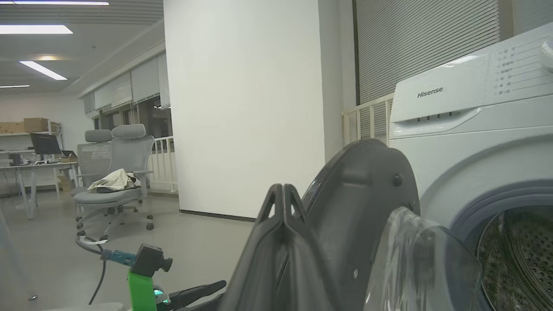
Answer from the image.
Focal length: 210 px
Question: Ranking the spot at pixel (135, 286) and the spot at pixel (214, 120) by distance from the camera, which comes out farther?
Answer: spot at pixel (214, 120)

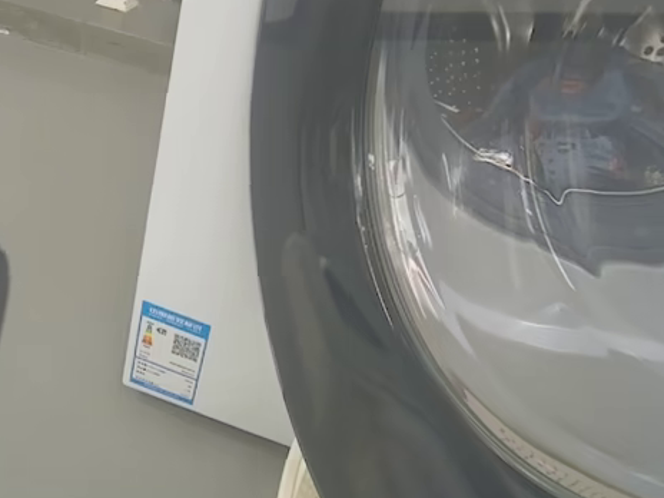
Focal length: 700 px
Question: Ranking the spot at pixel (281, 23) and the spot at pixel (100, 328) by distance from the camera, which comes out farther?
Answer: spot at pixel (100, 328)

